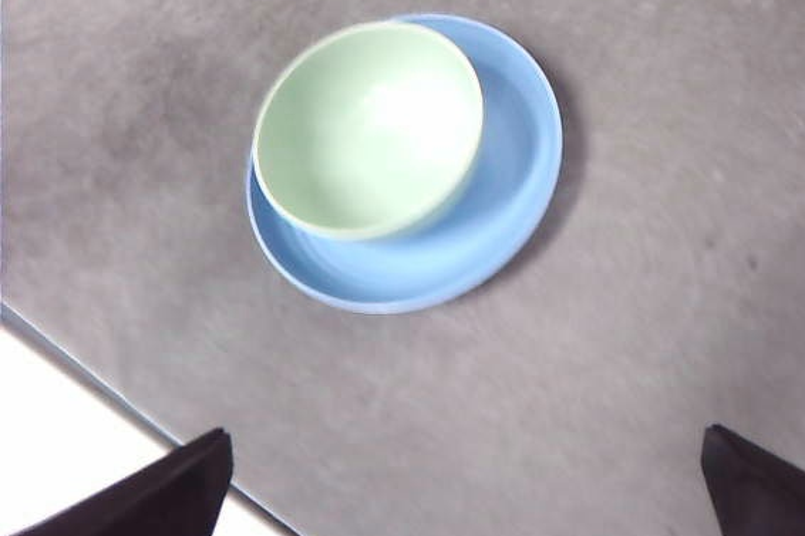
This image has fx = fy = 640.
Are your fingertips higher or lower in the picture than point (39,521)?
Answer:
Higher.
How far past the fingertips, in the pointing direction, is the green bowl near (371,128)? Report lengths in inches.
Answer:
12.5 inches.
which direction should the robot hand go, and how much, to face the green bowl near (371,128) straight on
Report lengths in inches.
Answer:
Left 2.4 inches, then up 0.9 inches.
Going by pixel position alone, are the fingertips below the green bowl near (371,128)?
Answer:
Yes.
